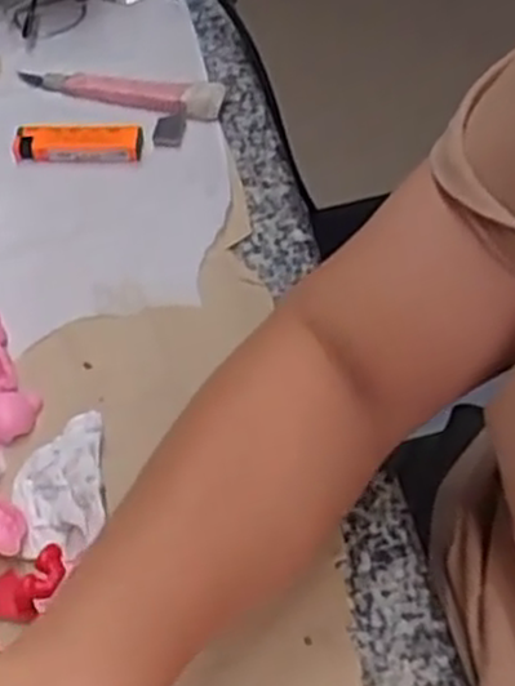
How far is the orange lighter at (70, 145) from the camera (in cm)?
60.2
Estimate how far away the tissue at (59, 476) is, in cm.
45.9
